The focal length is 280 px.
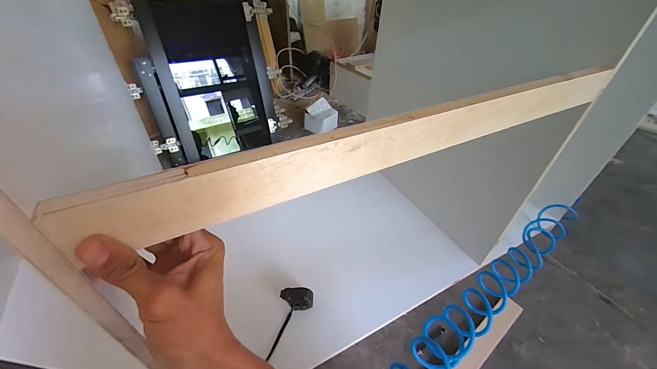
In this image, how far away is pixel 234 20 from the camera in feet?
3.405

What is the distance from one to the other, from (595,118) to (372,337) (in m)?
0.849

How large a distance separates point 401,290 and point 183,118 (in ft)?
3.082

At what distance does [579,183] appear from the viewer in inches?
32.48

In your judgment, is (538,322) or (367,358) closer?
(367,358)

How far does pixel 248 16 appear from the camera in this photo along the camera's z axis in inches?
40.28

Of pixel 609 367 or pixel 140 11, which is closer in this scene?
pixel 609 367

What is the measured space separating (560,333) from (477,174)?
45.4 cm

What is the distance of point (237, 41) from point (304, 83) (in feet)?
2.264

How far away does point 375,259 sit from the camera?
2.821ft

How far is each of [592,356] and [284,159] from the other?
0.900 metres

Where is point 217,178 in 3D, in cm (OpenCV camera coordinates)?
(-8.2, -0.5, 20.7)

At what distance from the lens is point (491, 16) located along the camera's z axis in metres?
0.639

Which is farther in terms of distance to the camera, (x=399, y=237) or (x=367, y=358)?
(x=399, y=237)

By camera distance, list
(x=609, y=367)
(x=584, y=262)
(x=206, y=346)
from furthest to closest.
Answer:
(x=584, y=262), (x=609, y=367), (x=206, y=346)

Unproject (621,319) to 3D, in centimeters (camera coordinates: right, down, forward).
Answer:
(75.0, 34.7, 71.8)

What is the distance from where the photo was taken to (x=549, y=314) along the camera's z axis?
728 millimetres

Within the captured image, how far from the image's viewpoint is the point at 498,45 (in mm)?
634

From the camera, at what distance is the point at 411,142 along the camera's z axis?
296 mm

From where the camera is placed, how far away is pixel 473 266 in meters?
0.766

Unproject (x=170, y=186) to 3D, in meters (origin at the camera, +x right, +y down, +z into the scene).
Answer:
(-0.110, 0.002, 0.194)

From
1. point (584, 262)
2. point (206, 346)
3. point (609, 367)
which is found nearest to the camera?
point (206, 346)

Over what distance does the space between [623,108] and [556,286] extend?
0.489 metres
